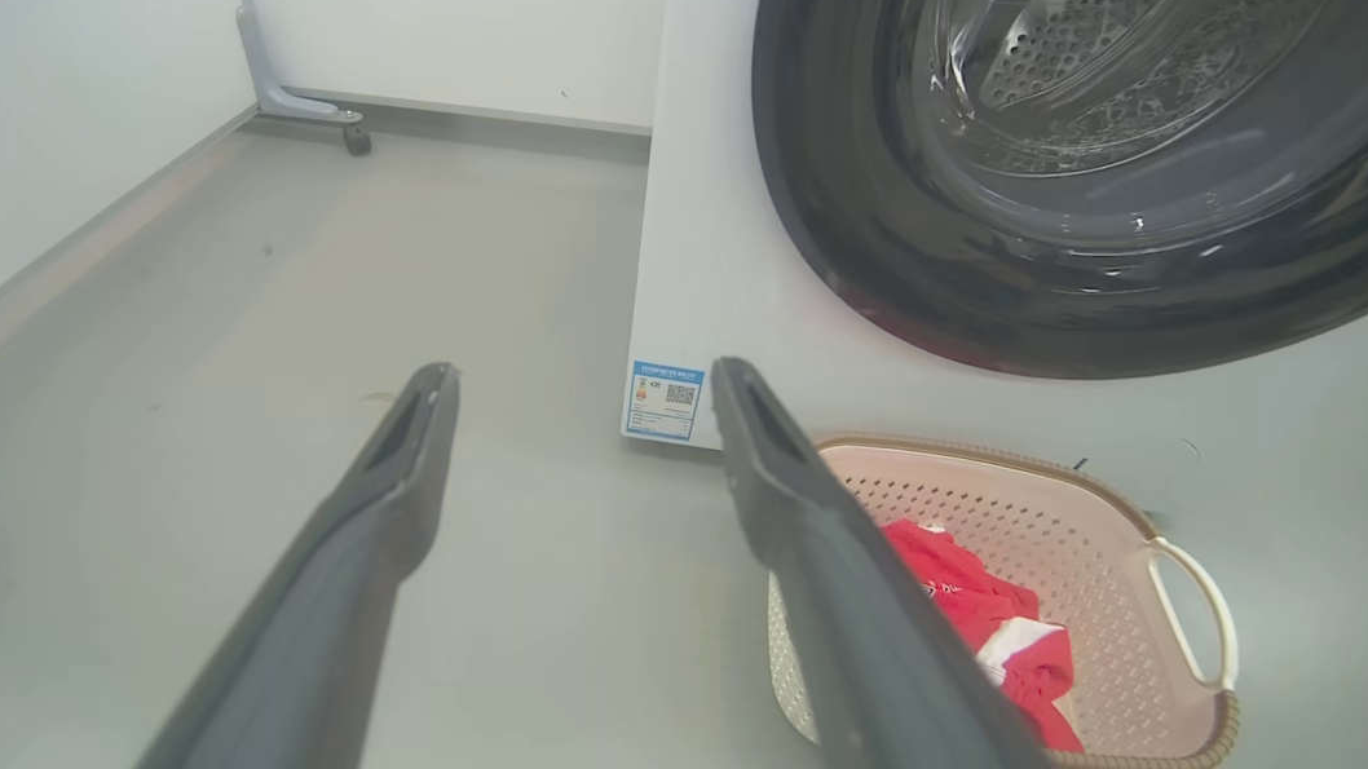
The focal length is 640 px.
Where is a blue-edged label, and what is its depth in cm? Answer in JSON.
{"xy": [667, 385], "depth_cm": 63.2}
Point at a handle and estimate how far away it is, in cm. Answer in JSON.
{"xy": [1168, 551], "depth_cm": 46.3}
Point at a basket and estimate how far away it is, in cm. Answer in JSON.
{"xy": [1058, 534], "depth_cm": 55.0}
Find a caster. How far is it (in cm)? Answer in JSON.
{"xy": [357, 140], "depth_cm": 125.4}
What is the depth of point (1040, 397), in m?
0.56
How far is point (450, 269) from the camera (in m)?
0.98
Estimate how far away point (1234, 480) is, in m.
0.59
